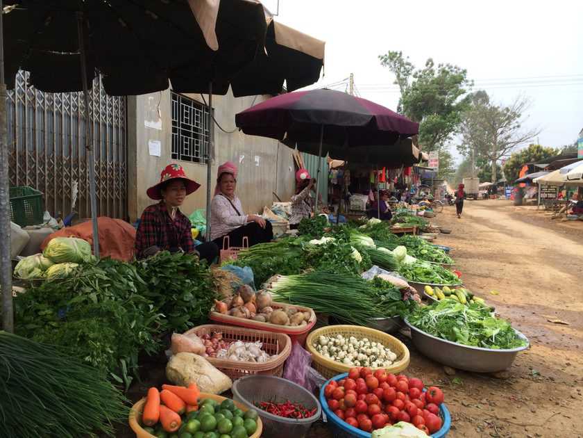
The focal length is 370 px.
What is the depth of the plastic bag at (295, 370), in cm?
249.6
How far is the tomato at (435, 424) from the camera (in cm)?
196.7
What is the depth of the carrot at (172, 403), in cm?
177.1
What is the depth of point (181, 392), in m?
1.832
